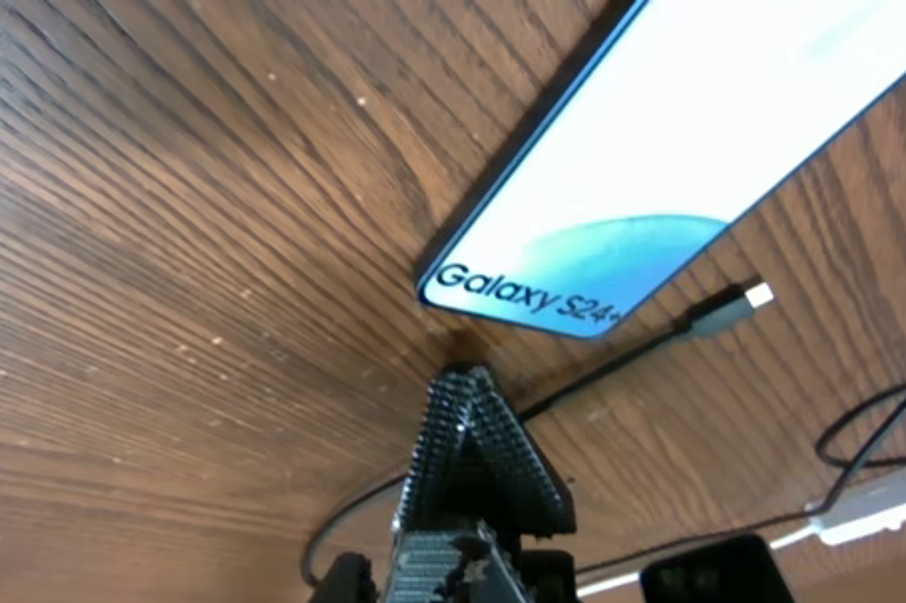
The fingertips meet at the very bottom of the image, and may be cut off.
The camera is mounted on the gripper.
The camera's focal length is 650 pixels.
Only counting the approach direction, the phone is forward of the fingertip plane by 82 millimetres.
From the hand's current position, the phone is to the right.
